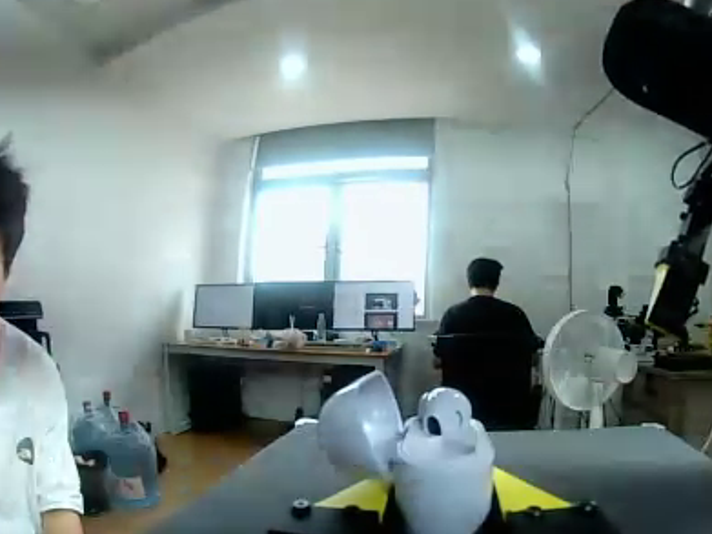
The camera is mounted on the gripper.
<question>Distance of point (286, 254) from the lens?
A) 3.2 m B) 2.0 m</question>
<answer>A) 3.2 m</answer>
<question>So which is further, point (421, 57) or point (303, 246)?
A) point (303, 246) B) point (421, 57)</question>
<answer>A) point (303, 246)</answer>
<question>What's the distance to point (261, 203) from the camera position?
A) 2.4 m B) 1.7 m C) 4.8 m D) 3.4 m</question>
<answer>D) 3.4 m</answer>
<question>What's the depth of point (164, 318) in this frame?
A) 2.7 m B) 1.5 m C) 0.9 m D) 0.5 m</question>
<answer>A) 2.7 m</answer>
<question>Along the viewing direction, how far away is point (527, 141)?
A) 2.7 m B) 5.9 m</question>
<answer>A) 2.7 m</answer>
<question>For this image, is point (210, 265) less than 2.3 m away from the camera?
A) No B) Yes</question>
<answer>A) No</answer>
<question>Distance of point (303, 246) relative to point (421, 57)?
A) 0.9 m B) 1.8 m C) 0.5 m D) 0.2 m</question>
<answer>B) 1.8 m</answer>
